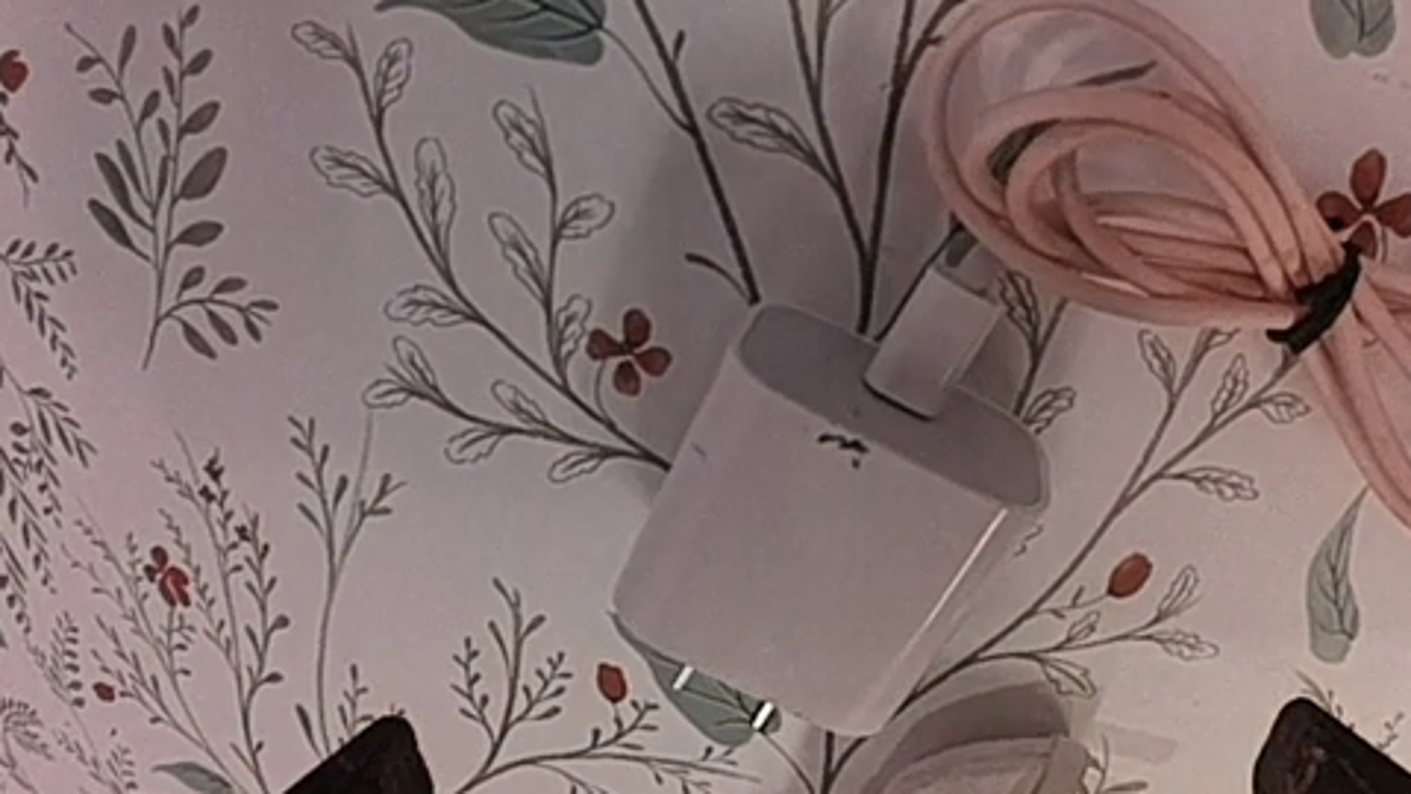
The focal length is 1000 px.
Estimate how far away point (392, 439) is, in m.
0.151
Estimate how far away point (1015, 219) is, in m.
0.113
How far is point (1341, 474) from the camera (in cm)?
13.0
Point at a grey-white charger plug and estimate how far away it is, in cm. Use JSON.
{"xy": [842, 501], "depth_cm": 11.0}
